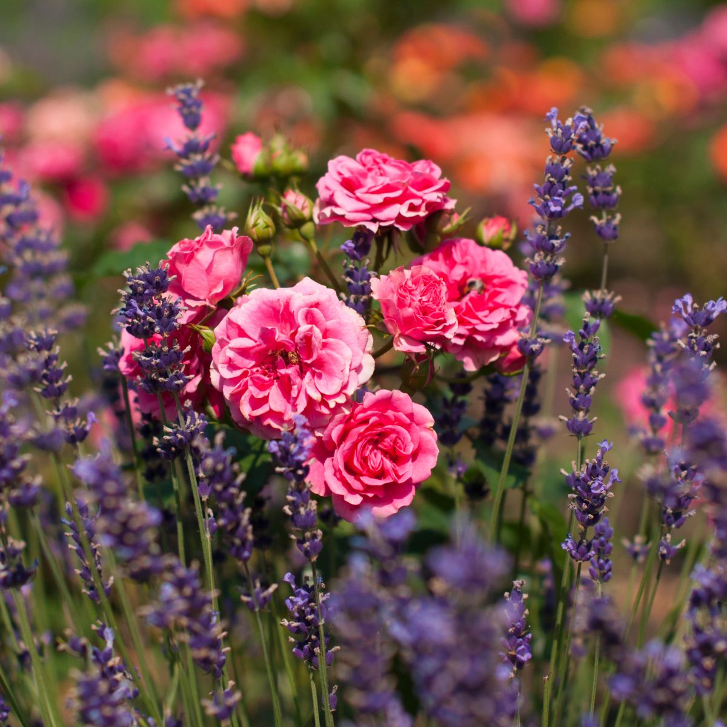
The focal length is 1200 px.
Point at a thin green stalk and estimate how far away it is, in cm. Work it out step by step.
Position in the image: (514, 426)
Edges: (490, 540), (542, 283)
Size in the image = sqrt((542 - 490)^2 + (540 - 283)^2) = 262 px
True size ≈ 8.8 cm
Distance = focal length * true size / size in the image = 1200 * 8.8 / 262 = 40.3 cm
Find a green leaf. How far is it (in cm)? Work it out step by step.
Position in the image: (130, 258)
Edges: (91, 270), (171, 245)
Size in the image = sqrt((171 - 91)^2 + (270 - 245)^2) = 84 px
True size ≈ 3.6 cm
Distance = focal length * true size / size in the image = 1200 * 3.6 / 84 = 51.4 cm
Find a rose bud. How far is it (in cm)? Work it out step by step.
Position in the image: (259, 228)
Edges: (255, 200), (265, 255)
Size in the image = sqrt((265 - 255)^2 + (255 - 200)^2) = 56 px
True size ≈ 2.0 cm
Distance = focal length * true size / size in the image = 1200 * 2.0 / 56 = 42.9 cm
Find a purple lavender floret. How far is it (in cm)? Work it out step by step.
Position in the image: (196, 159)
Edges: (182, 83), (212, 230)
Size in the image = sqrt((212 - 182)^2 + (230 - 83)^2) = 150 px
True size ≈ 5.9 cm
Distance = focal length * true size / size in the image = 1200 * 5.9 / 150 = 47.2 cm
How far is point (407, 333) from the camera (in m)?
0.397
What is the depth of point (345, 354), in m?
0.380
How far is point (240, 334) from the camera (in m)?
0.386
